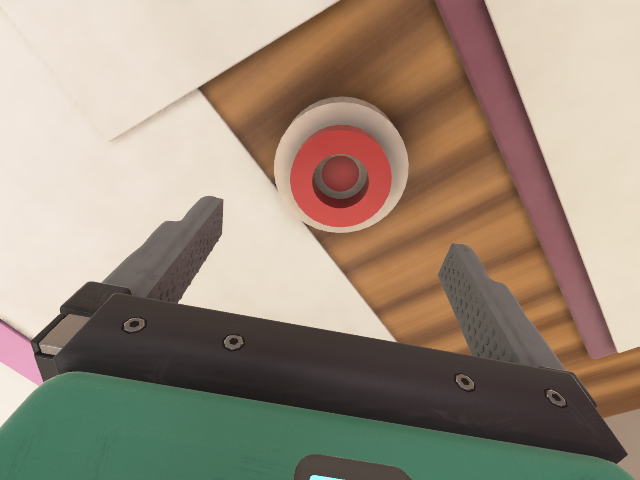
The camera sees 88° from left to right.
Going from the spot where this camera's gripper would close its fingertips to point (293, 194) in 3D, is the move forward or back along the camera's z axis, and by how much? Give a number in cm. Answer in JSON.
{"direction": "forward", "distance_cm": 5.2}

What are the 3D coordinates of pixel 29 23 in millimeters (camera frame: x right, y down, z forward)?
(-182, -136, 209)

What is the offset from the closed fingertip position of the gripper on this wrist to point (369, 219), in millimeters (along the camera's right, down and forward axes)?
(28, -14, 75)

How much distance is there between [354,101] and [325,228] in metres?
0.09

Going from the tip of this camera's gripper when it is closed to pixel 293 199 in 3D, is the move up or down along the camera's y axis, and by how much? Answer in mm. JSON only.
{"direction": "up", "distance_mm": 28}

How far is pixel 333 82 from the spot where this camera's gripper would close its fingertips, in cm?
11.9

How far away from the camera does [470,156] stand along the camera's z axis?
24.1cm

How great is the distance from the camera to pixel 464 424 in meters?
0.06

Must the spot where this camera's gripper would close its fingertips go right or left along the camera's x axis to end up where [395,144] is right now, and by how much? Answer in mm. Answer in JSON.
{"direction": "right", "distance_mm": 41}

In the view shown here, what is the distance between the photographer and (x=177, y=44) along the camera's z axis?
209mm

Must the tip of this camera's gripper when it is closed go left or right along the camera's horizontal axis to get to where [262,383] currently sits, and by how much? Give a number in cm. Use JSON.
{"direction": "left", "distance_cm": 1.8}

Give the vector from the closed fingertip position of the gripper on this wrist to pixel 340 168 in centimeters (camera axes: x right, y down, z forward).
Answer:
(0.6, -4.7, 5.8)

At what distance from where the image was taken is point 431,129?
0.23 m

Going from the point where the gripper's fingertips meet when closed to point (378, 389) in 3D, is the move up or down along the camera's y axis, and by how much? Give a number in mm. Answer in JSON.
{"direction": "down", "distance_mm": 31}

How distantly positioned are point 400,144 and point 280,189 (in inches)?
3.35

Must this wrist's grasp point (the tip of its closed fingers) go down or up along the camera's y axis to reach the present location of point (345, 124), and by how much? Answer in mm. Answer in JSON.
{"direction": "up", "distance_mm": 71}

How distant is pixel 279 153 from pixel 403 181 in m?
0.09

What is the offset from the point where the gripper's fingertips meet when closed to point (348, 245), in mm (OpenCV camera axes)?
(17, 6, 119)

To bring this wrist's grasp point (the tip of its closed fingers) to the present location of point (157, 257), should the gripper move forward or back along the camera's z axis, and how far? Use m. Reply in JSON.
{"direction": "back", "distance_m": 0.056}

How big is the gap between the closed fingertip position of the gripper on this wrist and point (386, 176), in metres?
0.07
